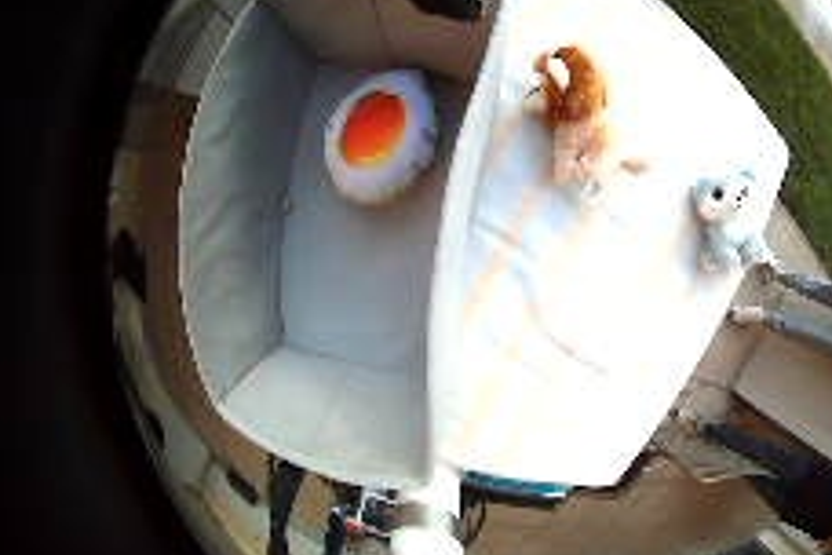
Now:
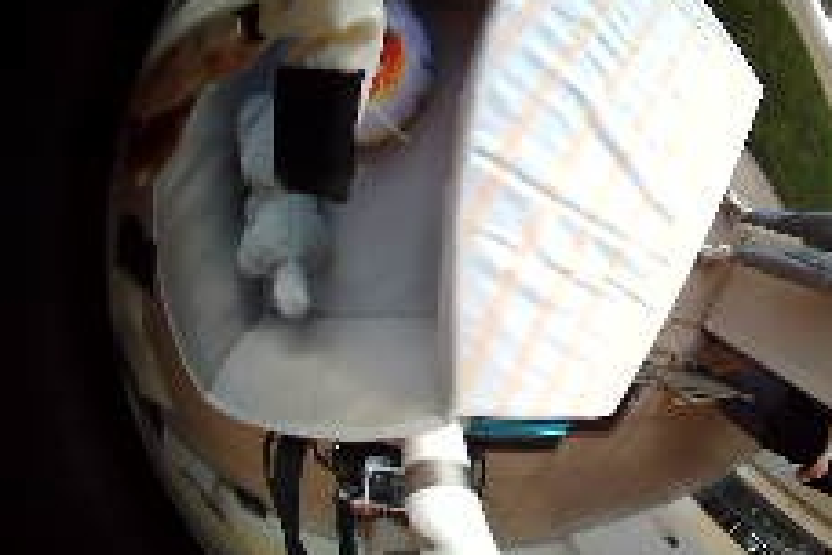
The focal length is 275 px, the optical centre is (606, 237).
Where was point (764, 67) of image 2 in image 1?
[796, 122]
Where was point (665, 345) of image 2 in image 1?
[689, 407]
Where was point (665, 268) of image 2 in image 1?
[678, 347]
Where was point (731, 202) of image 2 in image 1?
[764, 261]
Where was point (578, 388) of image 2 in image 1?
[577, 462]
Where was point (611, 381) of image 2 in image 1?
[611, 458]
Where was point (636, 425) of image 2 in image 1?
[648, 490]
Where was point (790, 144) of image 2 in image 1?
[827, 199]
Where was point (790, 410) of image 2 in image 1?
[817, 480]
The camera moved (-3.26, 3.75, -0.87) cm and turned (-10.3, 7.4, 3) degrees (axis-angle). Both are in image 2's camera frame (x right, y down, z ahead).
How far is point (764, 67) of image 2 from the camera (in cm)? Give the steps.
In image 1: (796, 122)
Lens distortion: too large to triangulate
Depth by eye ≈ 150.4 cm
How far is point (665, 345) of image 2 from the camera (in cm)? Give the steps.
In image 1: (689, 407)
Lens distortion: too large to triangulate
Depth by eye ≈ 165.4 cm
